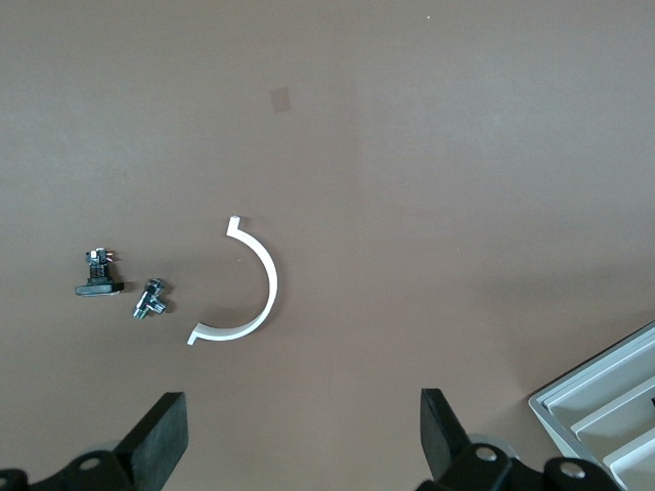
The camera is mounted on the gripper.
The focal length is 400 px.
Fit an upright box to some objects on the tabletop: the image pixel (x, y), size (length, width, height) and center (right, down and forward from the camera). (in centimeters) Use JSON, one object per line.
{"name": "black electronic component", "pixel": [100, 282], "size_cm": [6.3, 6.0, 2.2], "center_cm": [-31.7, 3.7, 55.1]}

